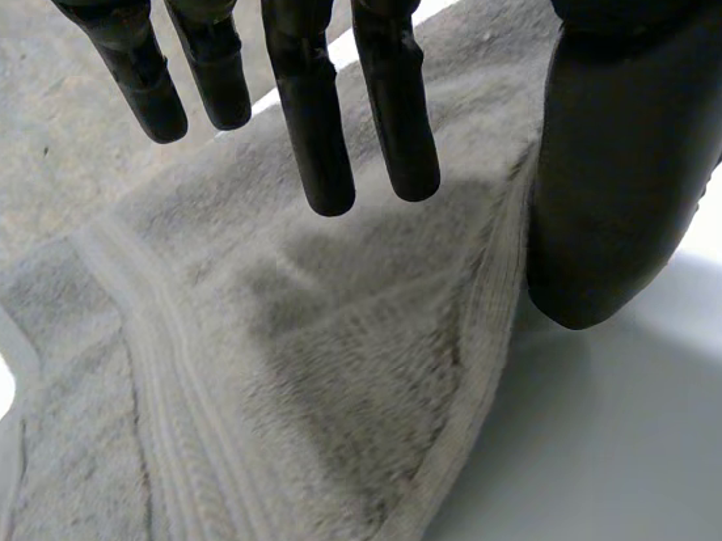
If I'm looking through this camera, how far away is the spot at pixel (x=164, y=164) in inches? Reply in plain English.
It's roughly 25.4 inches from the lens.
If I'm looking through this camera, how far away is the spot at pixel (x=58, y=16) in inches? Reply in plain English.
It's roughly 22.2 inches from the lens.
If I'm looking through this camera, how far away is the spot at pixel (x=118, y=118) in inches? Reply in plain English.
It's roughly 24.1 inches from the lens.
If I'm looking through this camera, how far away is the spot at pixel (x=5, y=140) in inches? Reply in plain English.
It's roughly 22.5 inches from the lens.
